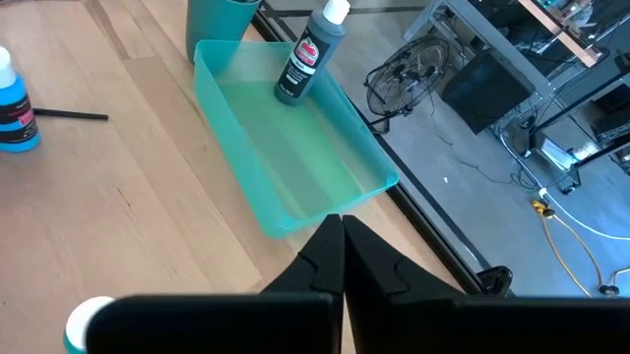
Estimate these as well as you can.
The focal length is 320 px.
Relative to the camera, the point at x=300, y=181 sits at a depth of 0.42 metres.
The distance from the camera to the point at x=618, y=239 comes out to 2.77 metres.
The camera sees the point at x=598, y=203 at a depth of 2.95 metres.
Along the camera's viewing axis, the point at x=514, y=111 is 2.49 metres out.
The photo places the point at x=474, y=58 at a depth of 2.47 metres.
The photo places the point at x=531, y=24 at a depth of 2.57 metres.
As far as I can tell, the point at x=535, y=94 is 2.40 metres from the camera.
